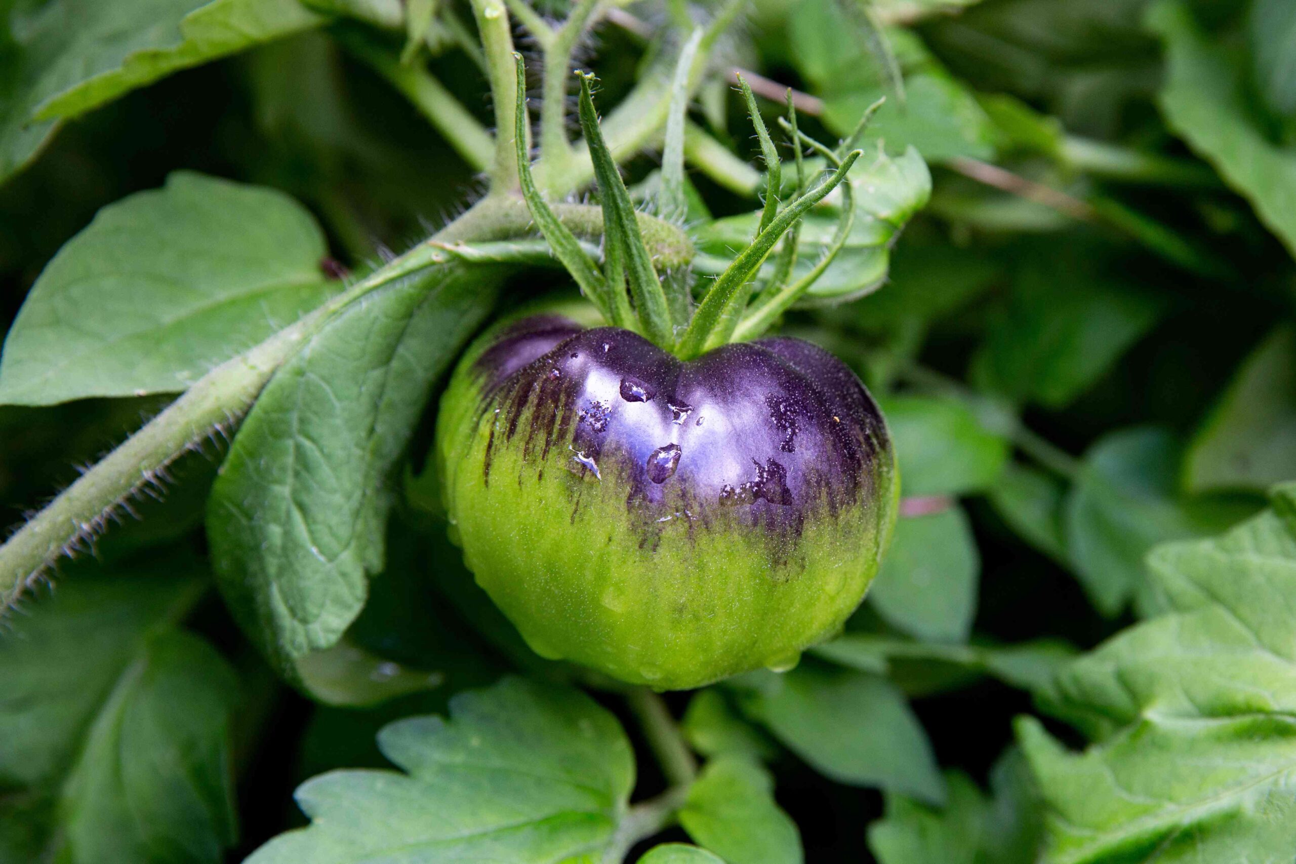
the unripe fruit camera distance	191 mm.
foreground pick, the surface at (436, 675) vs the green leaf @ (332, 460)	The green leaf @ (332, 460).
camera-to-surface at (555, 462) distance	194 mm.
